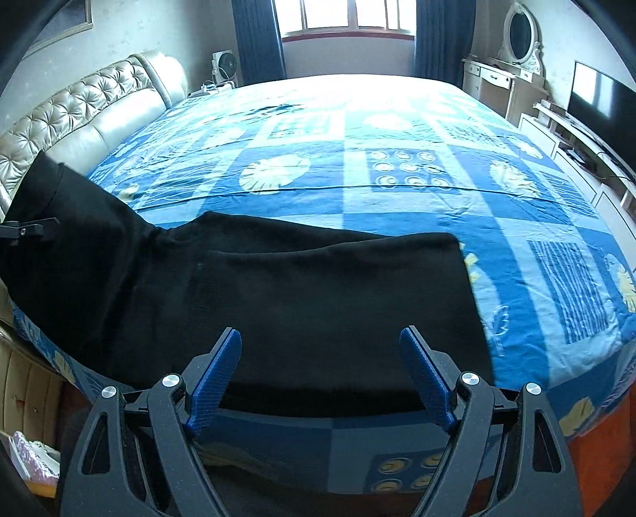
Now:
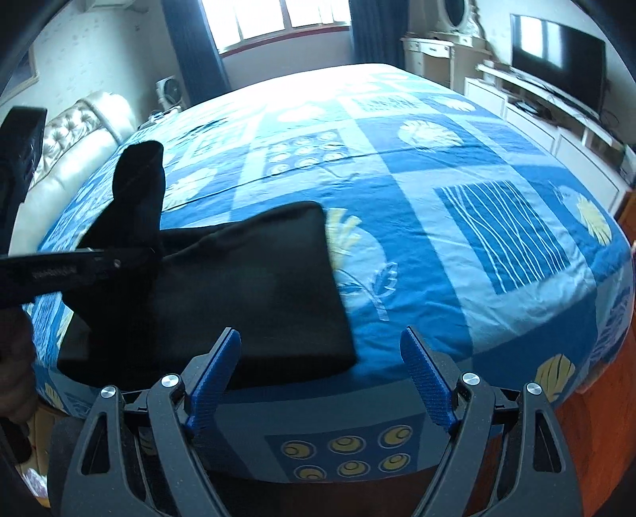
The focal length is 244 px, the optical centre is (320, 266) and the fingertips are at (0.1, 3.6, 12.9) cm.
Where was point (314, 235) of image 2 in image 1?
[461, 270]
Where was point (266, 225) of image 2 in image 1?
[421, 250]
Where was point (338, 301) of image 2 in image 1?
[483, 336]
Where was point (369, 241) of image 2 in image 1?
[486, 282]
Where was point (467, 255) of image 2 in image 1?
[551, 308]
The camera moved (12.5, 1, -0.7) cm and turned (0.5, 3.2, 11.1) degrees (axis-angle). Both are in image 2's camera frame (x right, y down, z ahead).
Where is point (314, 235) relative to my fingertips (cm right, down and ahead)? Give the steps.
Same point in image 1: (461, 270)
Lens distortion: too large to triangulate
Estimated depth ≈ 21.2 cm
Right of the camera = (x − centre x) × depth / focal length = (314 − 320) × 21.2 / 244 = -0.5 cm
Down from the camera = (y − centre y) × depth / focal length = (235 − 266) × 21.2 / 244 = -2.7 cm
From the fingertips = (right, down, depth) − fingertips = (-0.5, -2.7, 21.2) − (0.1, 3.6, 12.9) = (-0.6, -6.3, 8.3) cm
Is that point where the fingertips would close? no
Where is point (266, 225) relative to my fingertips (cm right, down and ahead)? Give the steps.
Same point in image 1: (421, 250)
Lens distortion: small
Without the rotation = (421, 250) rotated by (-0.5, -3.2, -11.1) degrees = (401, 235)
Shift in x = 401 − 266 = 135 px
Pixels from centre = 401 − 320 = 81 px
Depth = (focal length × move right − pixels from centre × move ahead) / shift = (244 × 12.5 − 81 × (-0.7)) / 135 = (3050 − (-56.7)) / 135 = 3106.7 / 135 = 23.0 cm
Right of the camera ≈ -5.3 cm
Down from the camera ≈ -4.0 cm
From the fingertips = (right, down, depth) − fingertips = (-5.3, -4.0, 23.0) − (0.1, 3.6, 12.9) = (-5.4, -7.6, 10.1) cm
Is that point where the fingertips would close? no
